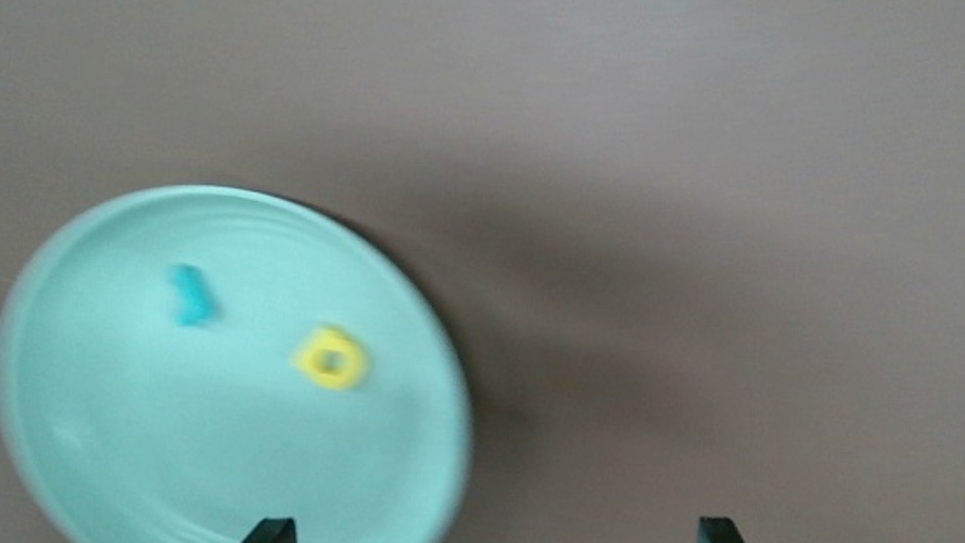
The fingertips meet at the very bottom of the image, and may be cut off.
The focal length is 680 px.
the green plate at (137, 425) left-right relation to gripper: Left
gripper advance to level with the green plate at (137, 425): 0.14 metres
